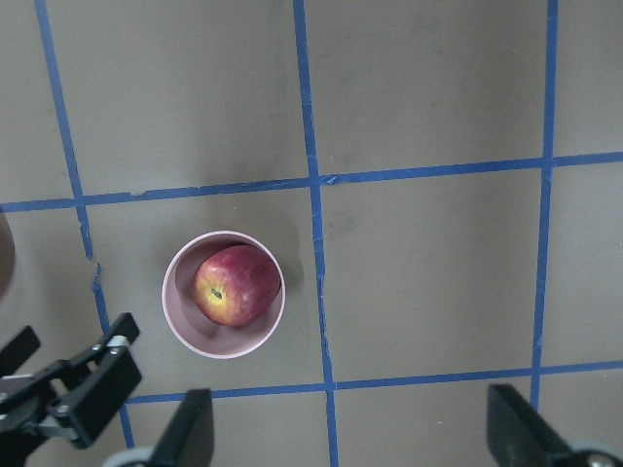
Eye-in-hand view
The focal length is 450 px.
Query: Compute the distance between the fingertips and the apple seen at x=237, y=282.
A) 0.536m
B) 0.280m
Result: B) 0.280m
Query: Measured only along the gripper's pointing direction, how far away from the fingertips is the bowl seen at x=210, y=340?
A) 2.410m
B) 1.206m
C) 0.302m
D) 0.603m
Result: C) 0.302m
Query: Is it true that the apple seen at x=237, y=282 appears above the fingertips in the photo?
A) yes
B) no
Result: A) yes
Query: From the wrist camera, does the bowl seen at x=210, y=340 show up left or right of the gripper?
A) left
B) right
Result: A) left
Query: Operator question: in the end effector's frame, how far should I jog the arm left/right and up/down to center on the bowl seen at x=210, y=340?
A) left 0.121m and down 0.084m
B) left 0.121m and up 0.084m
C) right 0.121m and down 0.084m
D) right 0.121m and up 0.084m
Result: A) left 0.121m and down 0.084m
